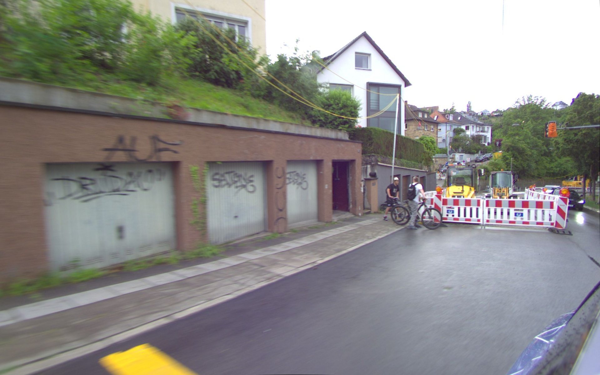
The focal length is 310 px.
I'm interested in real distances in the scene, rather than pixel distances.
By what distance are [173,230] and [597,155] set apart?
35.6 m

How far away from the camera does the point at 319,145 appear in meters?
10.6

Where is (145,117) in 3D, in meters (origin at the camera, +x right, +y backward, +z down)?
(-2.68, -5.53, -1.13)

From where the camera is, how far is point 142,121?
5551 mm

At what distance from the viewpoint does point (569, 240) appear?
8.46 metres

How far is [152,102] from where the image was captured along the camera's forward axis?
20.4 ft

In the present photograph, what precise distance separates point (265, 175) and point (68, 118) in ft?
16.0

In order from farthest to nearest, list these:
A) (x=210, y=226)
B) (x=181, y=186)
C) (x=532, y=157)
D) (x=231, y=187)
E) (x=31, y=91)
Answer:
(x=532, y=157)
(x=231, y=187)
(x=210, y=226)
(x=181, y=186)
(x=31, y=91)

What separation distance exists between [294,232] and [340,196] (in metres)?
5.59

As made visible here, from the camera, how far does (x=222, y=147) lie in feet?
23.2

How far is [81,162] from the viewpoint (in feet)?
16.5

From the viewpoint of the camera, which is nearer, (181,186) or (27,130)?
(27,130)

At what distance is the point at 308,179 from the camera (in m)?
10.7

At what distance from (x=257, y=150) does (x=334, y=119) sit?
32.1 ft

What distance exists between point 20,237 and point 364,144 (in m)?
14.9

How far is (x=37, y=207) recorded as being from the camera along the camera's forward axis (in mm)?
4371

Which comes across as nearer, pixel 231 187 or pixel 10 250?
pixel 10 250

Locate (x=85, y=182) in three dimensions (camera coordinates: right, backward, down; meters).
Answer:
(-3.48, -5.13, -0.02)

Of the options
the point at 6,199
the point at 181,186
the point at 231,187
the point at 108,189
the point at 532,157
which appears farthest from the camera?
the point at 532,157

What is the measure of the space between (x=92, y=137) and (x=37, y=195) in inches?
43.6

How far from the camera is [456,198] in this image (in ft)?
38.9

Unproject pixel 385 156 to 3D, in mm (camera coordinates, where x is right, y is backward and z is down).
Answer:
(5055, -17595, -1505)

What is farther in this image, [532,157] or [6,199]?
[532,157]
